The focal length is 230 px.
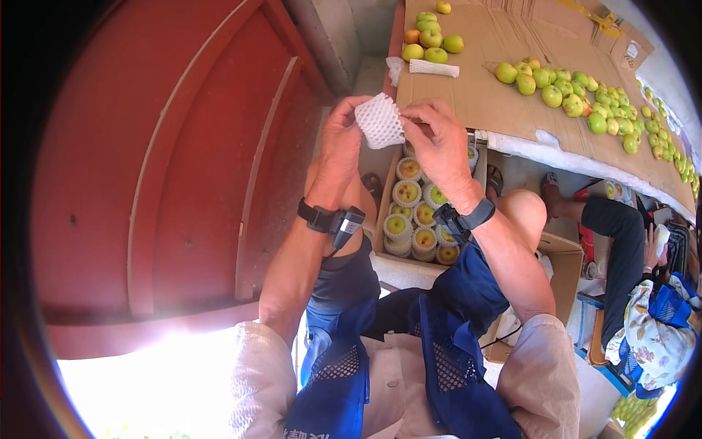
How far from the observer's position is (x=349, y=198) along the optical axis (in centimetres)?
38.1

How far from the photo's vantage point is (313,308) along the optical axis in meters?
0.436

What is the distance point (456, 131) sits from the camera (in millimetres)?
255

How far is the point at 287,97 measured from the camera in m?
0.589

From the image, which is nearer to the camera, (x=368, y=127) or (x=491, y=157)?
(x=368, y=127)

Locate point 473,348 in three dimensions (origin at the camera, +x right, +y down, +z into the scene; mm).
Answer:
(160, 192, 293)

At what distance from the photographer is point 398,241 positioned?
2.150 feet

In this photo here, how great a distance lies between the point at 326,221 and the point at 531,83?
0.592 meters

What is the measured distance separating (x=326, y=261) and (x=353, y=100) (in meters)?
0.269

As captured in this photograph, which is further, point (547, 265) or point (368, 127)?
point (547, 265)

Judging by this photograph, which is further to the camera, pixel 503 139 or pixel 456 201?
pixel 503 139

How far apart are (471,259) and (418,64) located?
0.480 m

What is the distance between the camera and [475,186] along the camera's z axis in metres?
0.291

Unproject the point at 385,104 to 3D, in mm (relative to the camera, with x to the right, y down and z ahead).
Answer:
(17, -162, 264)

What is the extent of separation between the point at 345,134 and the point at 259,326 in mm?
291

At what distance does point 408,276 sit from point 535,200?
22.55 inches

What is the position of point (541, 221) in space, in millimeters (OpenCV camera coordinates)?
(296, -9, 312)

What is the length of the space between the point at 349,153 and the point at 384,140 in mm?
51

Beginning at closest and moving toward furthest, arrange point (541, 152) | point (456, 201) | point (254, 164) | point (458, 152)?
1. point (458, 152)
2. point (456, 201)
3. point (541, 152)
4. point (254, 164)

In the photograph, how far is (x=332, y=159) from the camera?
301 mm

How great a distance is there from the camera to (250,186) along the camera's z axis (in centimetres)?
52.1

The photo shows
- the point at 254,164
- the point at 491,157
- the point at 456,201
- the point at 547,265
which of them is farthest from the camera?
the point at 491,157

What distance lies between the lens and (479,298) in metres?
0.366
